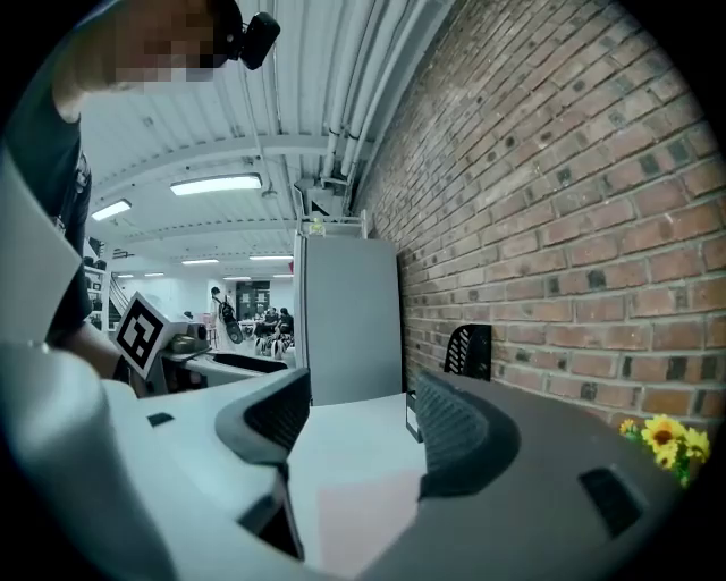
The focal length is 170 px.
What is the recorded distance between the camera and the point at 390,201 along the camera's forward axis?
111.9 centimetres

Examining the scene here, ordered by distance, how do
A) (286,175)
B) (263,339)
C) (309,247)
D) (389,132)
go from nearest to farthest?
(309,247) < (389,132) < (286,175) < (263,339)

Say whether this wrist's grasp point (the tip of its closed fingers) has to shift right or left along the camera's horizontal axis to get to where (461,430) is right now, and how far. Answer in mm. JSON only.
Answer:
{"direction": "right", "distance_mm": 48}

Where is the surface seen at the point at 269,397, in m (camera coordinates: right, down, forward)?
(-0.037, 0.043, 0.056)

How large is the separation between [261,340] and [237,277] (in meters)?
1.854

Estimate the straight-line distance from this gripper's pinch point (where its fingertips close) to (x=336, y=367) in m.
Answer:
0.768

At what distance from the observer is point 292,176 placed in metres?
1.953

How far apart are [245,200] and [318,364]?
113.96 inches

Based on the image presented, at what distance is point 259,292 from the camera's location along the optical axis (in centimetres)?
419.7

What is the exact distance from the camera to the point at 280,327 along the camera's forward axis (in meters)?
4.369

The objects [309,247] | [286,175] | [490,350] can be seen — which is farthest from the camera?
[286,175]

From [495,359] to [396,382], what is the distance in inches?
22.67

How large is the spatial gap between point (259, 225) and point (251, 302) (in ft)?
7.377

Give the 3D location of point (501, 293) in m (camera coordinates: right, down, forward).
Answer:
(0.402, 0.013, 0.413)

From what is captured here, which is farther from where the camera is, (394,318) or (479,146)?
(394,318)

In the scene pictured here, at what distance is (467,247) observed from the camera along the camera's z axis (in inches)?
20.96

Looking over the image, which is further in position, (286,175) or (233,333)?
(233,333)

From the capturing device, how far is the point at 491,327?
444mm

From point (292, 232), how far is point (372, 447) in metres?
3.451

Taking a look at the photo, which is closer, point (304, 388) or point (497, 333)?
point (304, 388)

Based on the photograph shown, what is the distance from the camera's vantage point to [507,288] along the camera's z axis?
395 mm

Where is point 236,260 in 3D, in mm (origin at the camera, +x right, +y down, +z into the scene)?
(-3133, -709, 3700)

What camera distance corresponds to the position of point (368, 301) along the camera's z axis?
2.847ft

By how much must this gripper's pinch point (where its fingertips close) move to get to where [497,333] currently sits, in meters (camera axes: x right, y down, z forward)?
(0.409, 0.079, 0.316)

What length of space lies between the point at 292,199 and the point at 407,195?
2.245m

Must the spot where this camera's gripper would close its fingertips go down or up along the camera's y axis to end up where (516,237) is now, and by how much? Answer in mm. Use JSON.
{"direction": "up", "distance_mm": 190}

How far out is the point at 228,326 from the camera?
2920 mm
